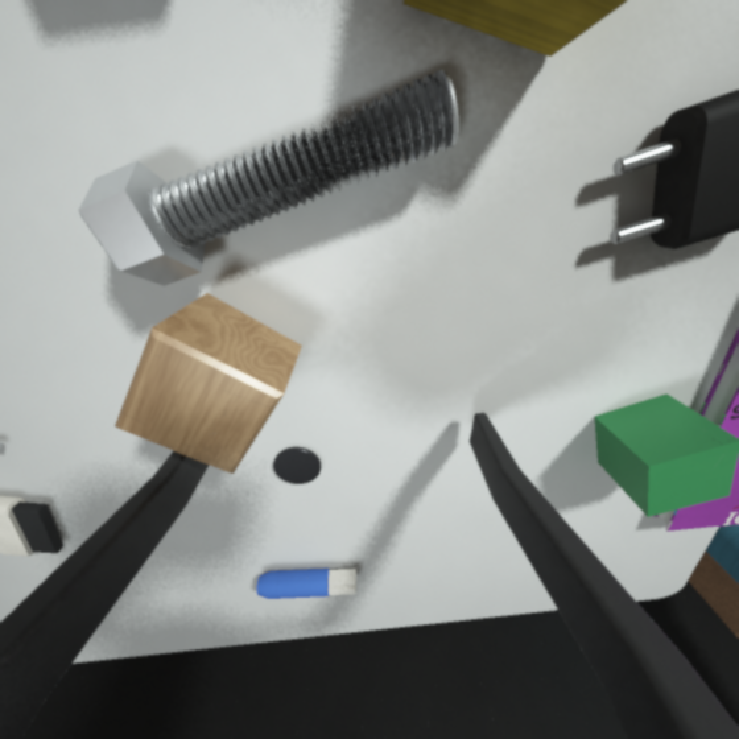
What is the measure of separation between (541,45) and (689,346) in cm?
11.8

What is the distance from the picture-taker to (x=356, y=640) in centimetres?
41.5

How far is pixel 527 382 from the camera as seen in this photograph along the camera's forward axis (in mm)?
130

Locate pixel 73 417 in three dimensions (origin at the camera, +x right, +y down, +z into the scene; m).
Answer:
(-0.120, 0.020, 0.130)

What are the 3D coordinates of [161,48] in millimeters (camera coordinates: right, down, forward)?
(-52, -80, 80)

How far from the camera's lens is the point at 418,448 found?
14.4 centimetres

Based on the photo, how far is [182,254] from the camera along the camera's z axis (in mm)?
87

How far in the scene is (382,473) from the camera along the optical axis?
151mm

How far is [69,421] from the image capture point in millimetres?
131

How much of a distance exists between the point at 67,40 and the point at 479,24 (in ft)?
0.328

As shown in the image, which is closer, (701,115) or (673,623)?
(701,115)

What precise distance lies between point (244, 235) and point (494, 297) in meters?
0.085

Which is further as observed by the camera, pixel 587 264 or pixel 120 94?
pixel 587 264

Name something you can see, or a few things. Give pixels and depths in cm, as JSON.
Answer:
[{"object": "coin", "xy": [297, 465], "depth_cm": 14.4}, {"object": "cube", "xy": [665, 454], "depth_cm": 11.4}, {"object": "block", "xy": [207, 383], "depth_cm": 8.4}, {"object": "plug", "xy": [306, 583], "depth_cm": 17.4}, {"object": "bolt", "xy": [260, 181], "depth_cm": 7.9}]

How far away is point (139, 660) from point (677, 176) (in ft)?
2.150

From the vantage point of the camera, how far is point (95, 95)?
0.083 m

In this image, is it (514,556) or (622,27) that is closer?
(622,27)

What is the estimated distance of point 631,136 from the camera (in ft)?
0.301
